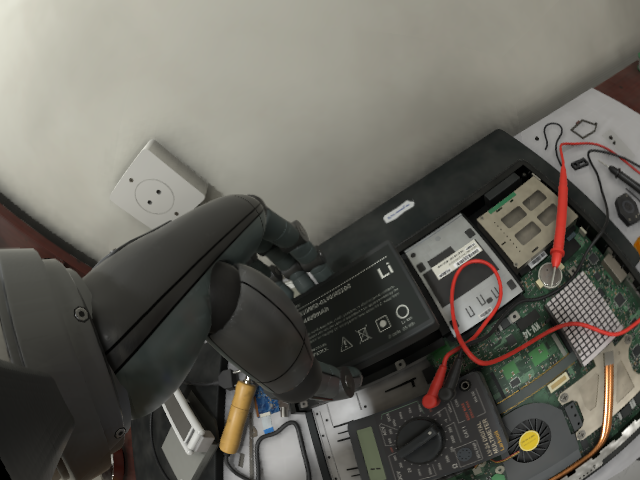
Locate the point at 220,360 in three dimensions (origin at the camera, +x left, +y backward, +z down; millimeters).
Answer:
(138, -331, 168)

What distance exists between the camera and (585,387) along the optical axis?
0.334 ft

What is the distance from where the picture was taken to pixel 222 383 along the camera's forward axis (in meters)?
0.30

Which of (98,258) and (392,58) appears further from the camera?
(98,258)

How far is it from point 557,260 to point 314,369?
193 mm

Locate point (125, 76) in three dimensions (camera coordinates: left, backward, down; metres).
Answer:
(0.177, -0.167, -0.149)

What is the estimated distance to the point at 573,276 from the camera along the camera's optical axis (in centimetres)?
14.6

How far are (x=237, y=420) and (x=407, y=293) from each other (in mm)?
251

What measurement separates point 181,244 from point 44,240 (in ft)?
1.18

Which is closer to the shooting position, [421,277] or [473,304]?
[473,304]

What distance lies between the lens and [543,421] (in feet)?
0.37

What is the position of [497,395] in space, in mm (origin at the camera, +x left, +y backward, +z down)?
(-133, -147, 117)

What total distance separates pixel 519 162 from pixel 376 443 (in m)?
0.29

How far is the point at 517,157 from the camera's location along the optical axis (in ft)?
0.79

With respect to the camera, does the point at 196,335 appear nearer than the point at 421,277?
Yes

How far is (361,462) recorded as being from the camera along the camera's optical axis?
0.16 m

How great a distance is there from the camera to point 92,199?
9.58 inches

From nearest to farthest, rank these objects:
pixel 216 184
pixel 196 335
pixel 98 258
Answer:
pixel 196 335 < pixel 216 184 < pixel 98 258

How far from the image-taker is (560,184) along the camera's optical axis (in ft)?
0.56

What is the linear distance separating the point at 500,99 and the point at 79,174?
0.51m

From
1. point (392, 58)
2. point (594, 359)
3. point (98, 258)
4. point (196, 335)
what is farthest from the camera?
point (98, 258)

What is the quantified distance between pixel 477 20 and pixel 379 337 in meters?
0.32

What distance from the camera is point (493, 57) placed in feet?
0.68
